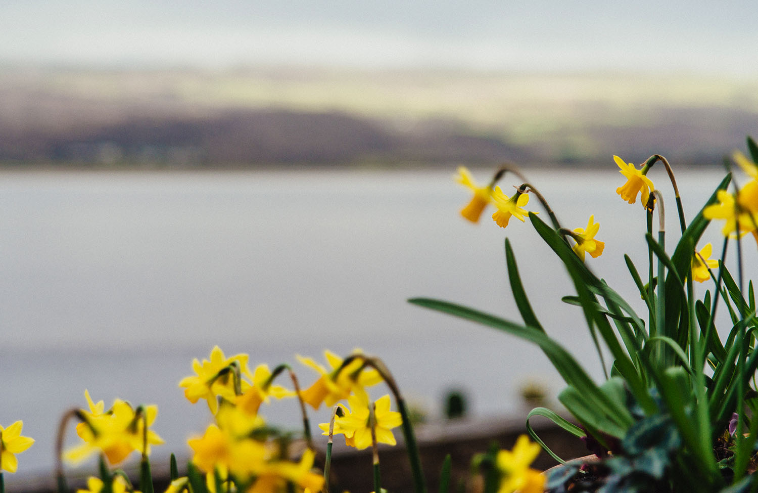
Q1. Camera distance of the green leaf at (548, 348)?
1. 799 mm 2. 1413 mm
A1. 1

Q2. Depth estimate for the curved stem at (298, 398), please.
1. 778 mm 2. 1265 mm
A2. 1

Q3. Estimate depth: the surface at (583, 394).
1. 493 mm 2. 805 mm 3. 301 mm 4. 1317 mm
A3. 2

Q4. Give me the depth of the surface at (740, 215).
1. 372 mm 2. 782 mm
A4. 2

